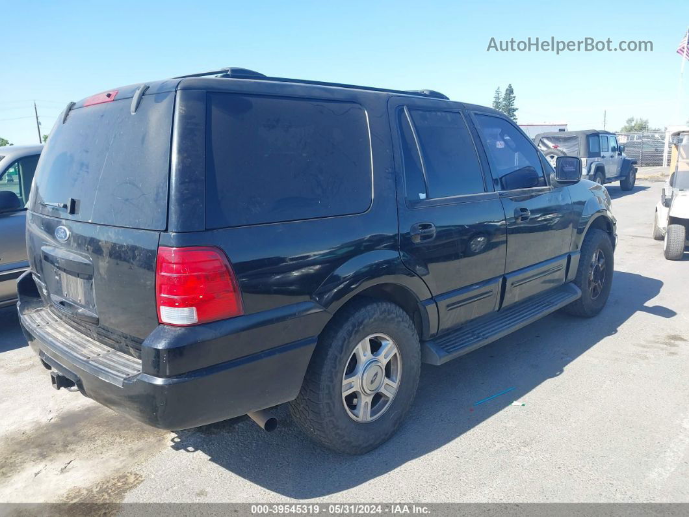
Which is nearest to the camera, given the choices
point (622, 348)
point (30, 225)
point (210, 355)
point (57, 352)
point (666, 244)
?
point (210, 355)

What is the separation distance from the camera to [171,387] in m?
2.25

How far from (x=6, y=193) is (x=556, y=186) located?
482 centimetres

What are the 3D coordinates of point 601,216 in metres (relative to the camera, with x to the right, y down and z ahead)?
(2.60, -0.43, 5.23)

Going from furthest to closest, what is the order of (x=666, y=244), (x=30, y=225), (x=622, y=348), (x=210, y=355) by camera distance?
(x=666, y=244)
(x=622, y=348)
(x=30, y=225)
(x=210, y=355)

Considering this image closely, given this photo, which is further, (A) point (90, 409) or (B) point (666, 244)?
(B) point (666, 244)

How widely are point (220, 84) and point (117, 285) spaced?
108cm

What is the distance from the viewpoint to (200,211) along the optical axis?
2283 millimetres

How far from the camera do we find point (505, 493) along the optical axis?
2652mm

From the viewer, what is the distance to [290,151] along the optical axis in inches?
104

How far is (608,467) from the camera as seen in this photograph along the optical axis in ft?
9.37

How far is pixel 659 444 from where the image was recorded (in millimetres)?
3070

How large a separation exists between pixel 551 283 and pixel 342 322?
8.45 ft

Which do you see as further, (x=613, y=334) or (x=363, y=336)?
(x=613, y=334)

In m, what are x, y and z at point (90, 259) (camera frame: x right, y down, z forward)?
(-1.29, 0.00, 2.63)

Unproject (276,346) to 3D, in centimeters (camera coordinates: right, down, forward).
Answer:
(-33, 43, 252)

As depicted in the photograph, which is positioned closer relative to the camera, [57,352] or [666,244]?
[57,352]

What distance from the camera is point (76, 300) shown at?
281 cm

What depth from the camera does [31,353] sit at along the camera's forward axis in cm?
466

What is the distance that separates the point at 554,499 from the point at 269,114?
2404 millimetres

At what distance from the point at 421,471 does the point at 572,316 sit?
3.17m

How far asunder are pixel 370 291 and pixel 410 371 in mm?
578

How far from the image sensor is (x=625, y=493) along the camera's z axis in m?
2.64
